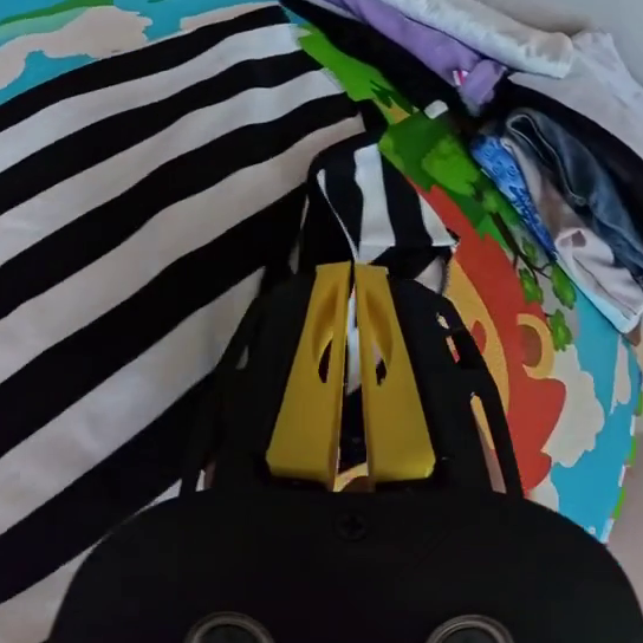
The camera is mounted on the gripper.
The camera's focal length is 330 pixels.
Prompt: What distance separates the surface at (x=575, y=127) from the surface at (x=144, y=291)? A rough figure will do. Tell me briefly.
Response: Just about 16 inches.

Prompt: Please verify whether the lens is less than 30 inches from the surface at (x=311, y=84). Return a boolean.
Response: true

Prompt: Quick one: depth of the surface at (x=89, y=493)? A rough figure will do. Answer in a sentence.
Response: I'd say 6 inches.

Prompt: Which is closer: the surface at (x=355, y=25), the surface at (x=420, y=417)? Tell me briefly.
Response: Going with the surface at (x=420, y=417).

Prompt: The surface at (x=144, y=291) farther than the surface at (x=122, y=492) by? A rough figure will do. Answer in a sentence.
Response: The surface at (x=144, y=291) sits 1 inch further back.

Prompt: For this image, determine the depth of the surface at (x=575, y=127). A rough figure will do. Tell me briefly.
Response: 9 inches from the camera.

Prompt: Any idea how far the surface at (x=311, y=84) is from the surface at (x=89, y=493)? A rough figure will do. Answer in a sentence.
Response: That's roughly 14 inches.

